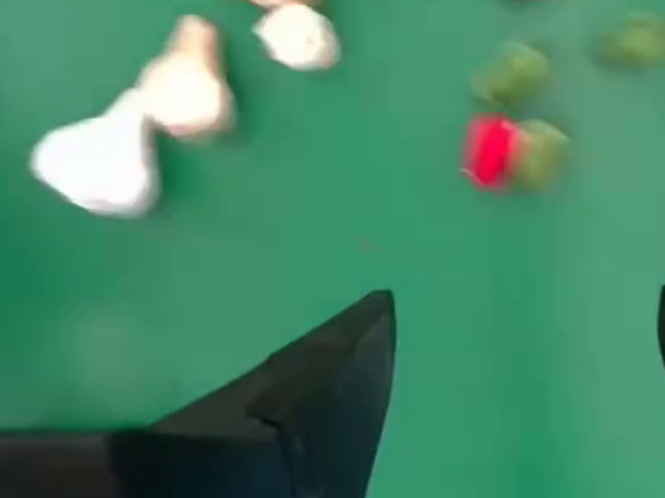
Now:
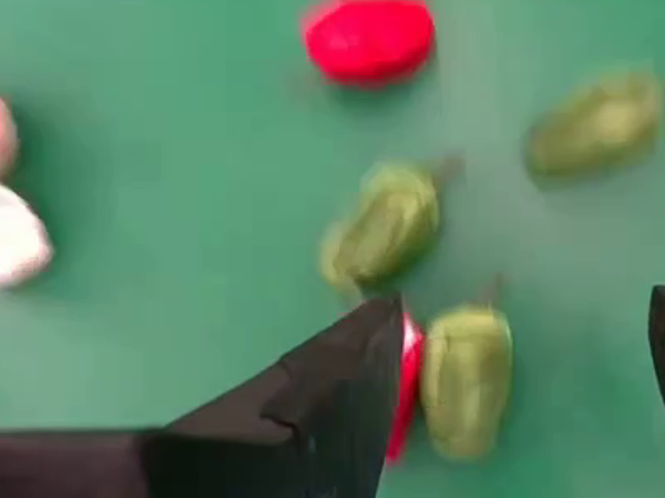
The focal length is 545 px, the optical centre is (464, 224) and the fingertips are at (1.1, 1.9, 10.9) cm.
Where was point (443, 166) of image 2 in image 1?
[545, 44]
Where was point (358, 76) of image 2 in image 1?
out of view
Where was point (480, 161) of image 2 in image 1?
[567, 44]
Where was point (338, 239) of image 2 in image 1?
[487, 76]
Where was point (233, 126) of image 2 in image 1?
out of view
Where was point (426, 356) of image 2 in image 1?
[518, 141]
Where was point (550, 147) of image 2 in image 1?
[605, 48]
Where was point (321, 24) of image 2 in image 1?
out of view
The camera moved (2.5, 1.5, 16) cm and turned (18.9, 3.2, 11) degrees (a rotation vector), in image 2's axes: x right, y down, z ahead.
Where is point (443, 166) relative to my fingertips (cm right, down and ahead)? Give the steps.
Same point in image 1: (545, 44)
Lens distortion: small
Corrected for the turn = (545, 44) rotated by (-18.9, -3.2, -11) degrees = (494, 221)
Disparity in y = 221 - 166 = 55 px
Pixels from centre = 221 - 224 = -3 px
Depth = (focal length * move down - pixels from centre * move ahead) / disparity = (545 * 1.5 - (-3) * 16) / 55 = (817.5 - (-48)) / 55 = 865.5 / 55 = 15.7 cm
Right of the camera = (x - centre x) * depth / focal length = (443 - 464) * 15.7 / 545 = -0.6 cm
Down from the camera = (y - centre y) * depth / focal length = (166 - 224) * 15.7 / 545 = -1.7 cm
Offset = (right, down, depth) - fingertips = (-0.6, -1.7, 15.7) - (1.1, 1.9, 10.9) = (-1.7, -3.6, 4.8) cm
Between the fingers? no
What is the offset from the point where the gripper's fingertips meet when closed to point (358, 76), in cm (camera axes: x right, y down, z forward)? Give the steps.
Same point in image 1: out of view, so can't triangulate
Depth by eye ~ 15.3 cm
Right of the camera = (x - centre x) * depth / focal length = (358 - 464) * 15.3 / 545 = -3.0 cm
Down from the camera = (y - centre y) * depth / focal length = (76 - 224) * 15.3 / 545 = -4.2 cm
Offset = (right, down, depth) - fingertips = (-3.0, -4.2, 15.3) - (1.1, 1.9, 10.9) = (-4.1, -6.1, 4.4) cm
Between the fingers? no
